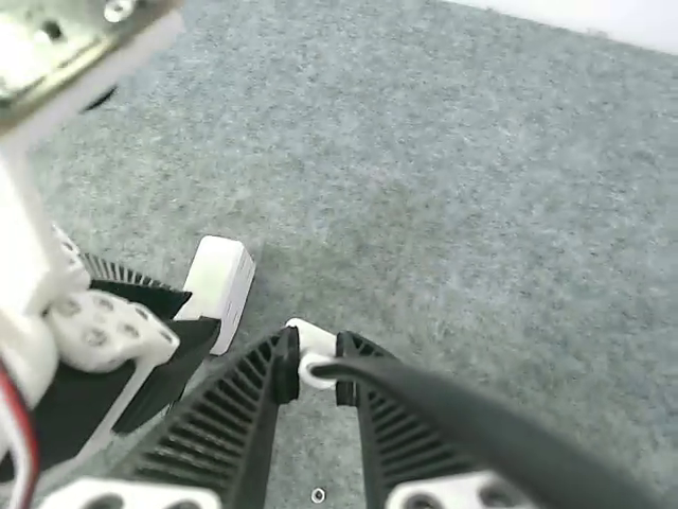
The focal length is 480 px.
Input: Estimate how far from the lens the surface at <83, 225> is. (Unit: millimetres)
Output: 262
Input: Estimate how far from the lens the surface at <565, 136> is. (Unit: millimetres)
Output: 277
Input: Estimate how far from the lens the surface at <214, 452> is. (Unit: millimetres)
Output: 86
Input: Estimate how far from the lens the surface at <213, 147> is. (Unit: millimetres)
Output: 281
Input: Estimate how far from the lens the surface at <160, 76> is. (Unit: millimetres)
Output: 307
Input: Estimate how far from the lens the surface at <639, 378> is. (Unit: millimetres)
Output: 217
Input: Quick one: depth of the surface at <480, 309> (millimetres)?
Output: 233
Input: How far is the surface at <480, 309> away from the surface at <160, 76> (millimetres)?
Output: 240
